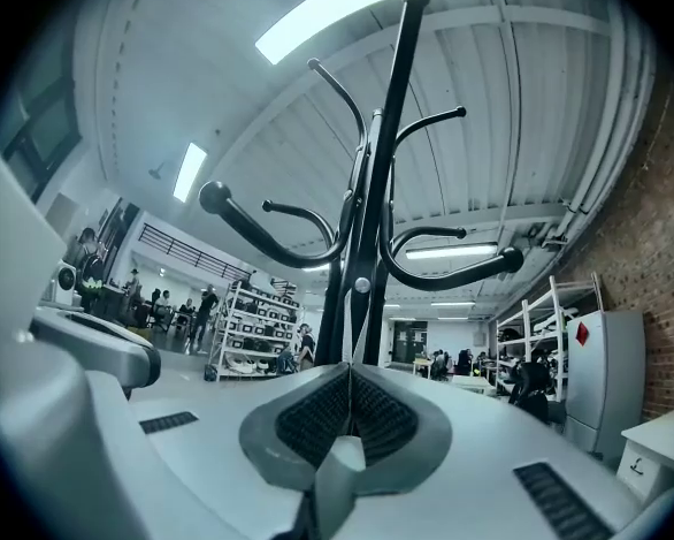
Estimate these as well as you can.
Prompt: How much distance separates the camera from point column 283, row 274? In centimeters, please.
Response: around 463.8 cm

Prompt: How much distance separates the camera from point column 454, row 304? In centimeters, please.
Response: around 398.4 cm

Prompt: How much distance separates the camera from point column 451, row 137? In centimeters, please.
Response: around 110.1 cm

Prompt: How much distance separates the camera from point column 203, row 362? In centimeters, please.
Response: around 329.1 cm

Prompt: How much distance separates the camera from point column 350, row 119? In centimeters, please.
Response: around 121.0 cm

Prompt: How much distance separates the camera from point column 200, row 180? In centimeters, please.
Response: around 200.9 cm

